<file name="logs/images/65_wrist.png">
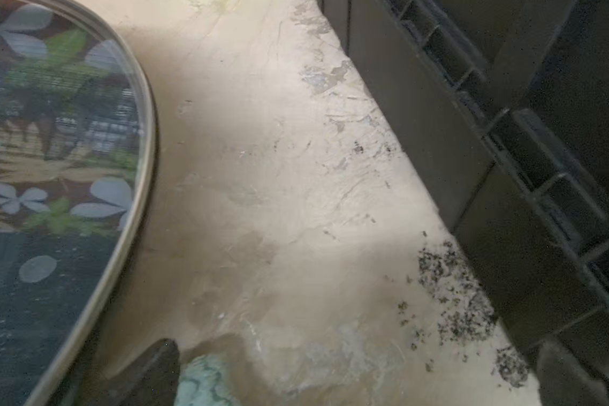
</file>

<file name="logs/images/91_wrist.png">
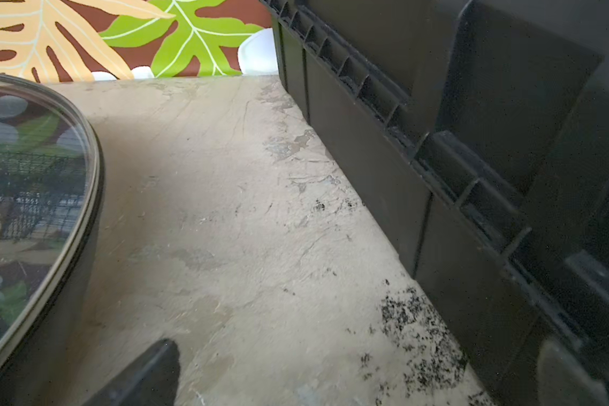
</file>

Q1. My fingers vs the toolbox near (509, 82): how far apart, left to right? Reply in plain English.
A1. The lateral move that lines the hand up with the toolbox near (509, 82) is 2.1 inches to the right.

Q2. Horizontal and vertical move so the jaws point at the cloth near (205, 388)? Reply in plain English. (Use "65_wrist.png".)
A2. For a straight-on approach to the cloth near (205, 388), shift the end effector 2.6 inches to the left and 2.7 inches down.

